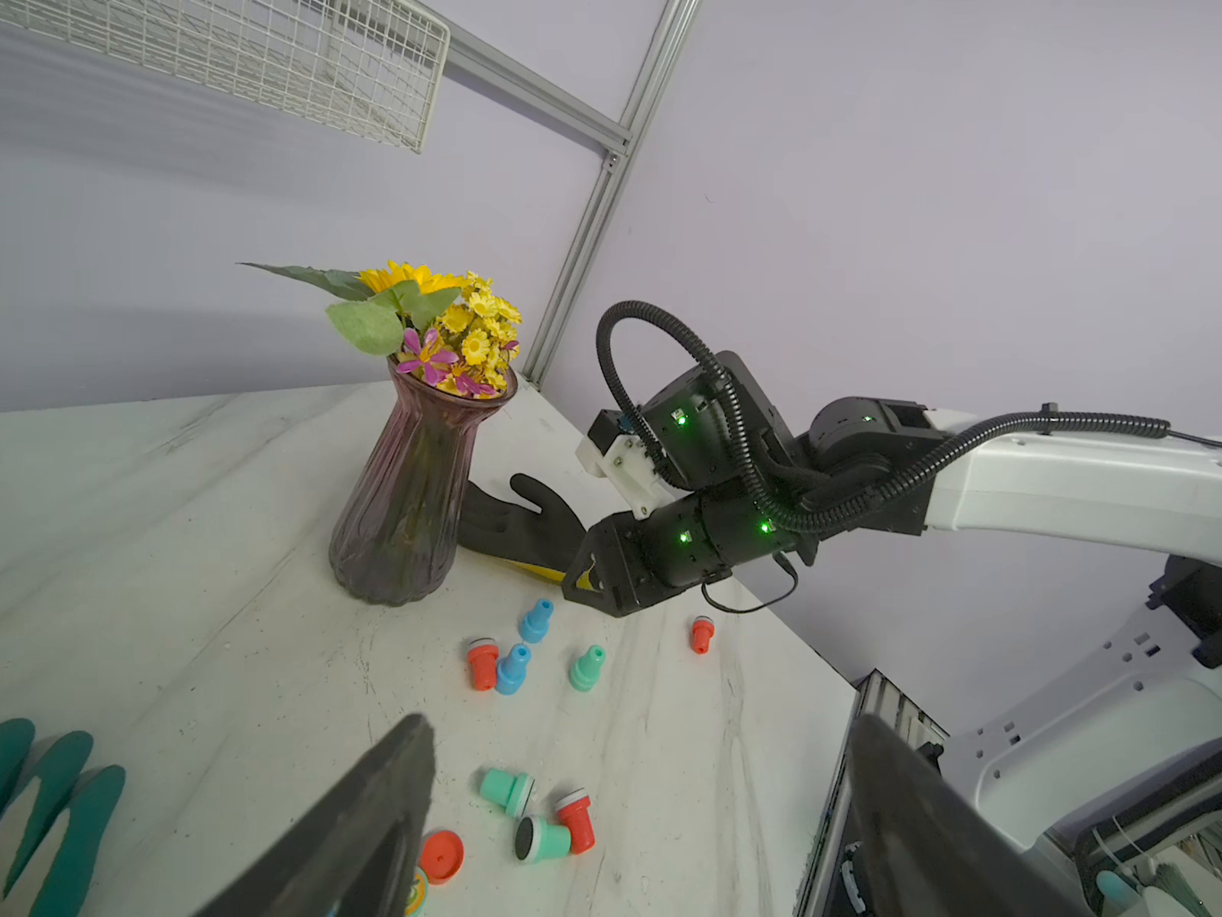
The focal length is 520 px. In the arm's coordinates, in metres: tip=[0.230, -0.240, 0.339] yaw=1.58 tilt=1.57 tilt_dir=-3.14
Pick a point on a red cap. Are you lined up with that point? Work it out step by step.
Red cap: at (443, 851)
Where the gripper would land, going straight down: below the picture
Gap right in the picture ~ 0.011 m
Gap up in the picture ~ 0.128 m
Picture right, in the arm's axes = (cos(yaw), sin(yaw)) = (cos(1.58), sin(1.58)) = (-0.009, 1.000)
Picture up, in the arm's axes = (-sin(yaw), cos(yaw)) = (-1.000, -0.009)
Move = gap right * picture right + gap up * picture up = 0.011 * (-0.009, 1.000) + 0.128 * (-1.000, -0.009) = (-0.128, 0.010) m
Target = tip + move = (0.230, -0.240) + (-0.128, 0.010) = (0.102, -0.230) m
Length of the move = sqrt((-0.128)**2 + 0.010**2) = 0.128 m
Lined up (within 0.02 m)? 0.128 >= 0.02, so no
